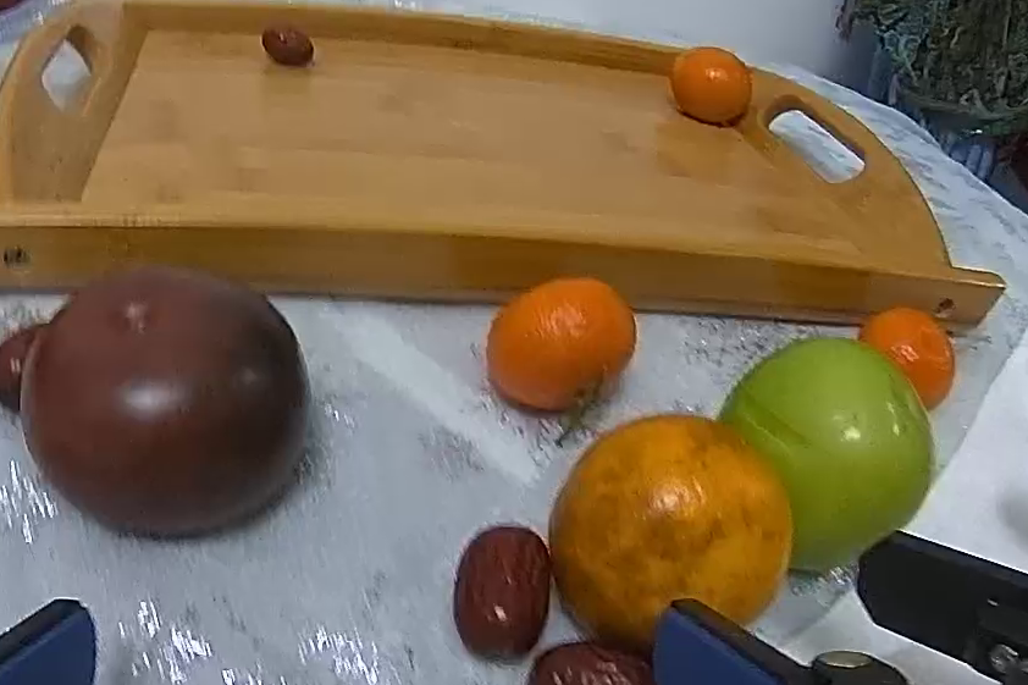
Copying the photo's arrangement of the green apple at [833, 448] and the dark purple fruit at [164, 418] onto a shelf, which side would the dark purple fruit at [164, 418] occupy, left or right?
Left.
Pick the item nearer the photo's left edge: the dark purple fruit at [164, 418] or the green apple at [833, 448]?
The dark purple fruit.
